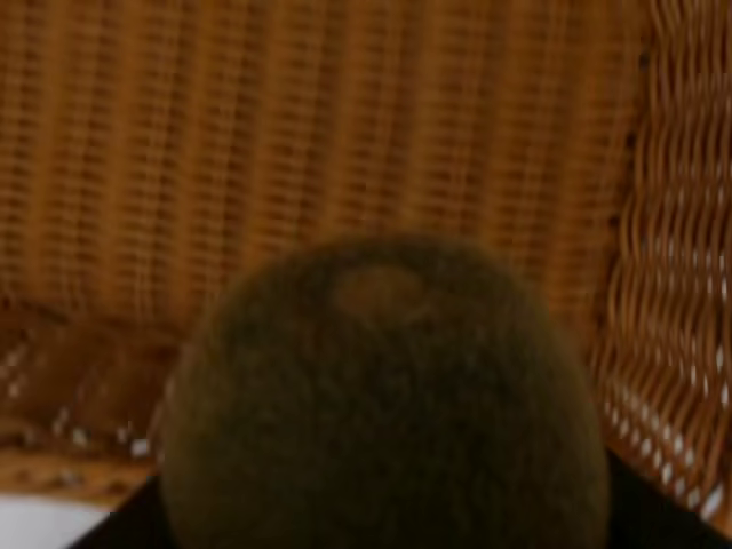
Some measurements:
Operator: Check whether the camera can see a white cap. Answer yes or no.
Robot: No
Operator: Distance of the brown kiwi at [384, 400] from the lens? No need to be exact.
Robot: 76 millimeters
